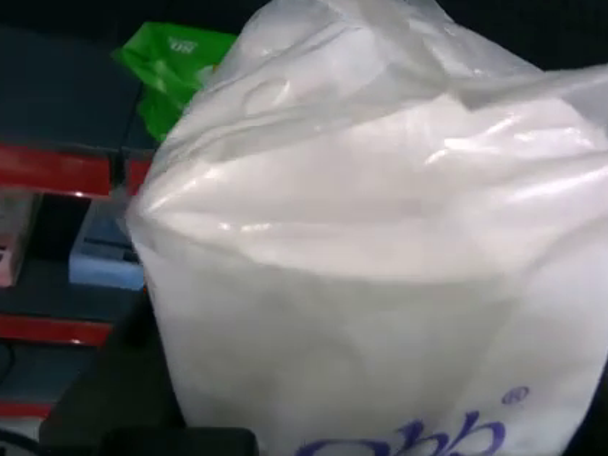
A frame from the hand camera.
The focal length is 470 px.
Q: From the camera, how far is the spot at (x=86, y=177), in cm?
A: 43.6 centimetres
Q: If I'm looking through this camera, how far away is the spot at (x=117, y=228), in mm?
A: 802 millimetres
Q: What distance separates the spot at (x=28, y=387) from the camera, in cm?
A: 103.9 centimetres
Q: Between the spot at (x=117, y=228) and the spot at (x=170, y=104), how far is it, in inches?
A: 19.2 inches
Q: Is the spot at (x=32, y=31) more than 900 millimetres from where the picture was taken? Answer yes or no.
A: No
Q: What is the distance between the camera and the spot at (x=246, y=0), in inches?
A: 23.4 inches
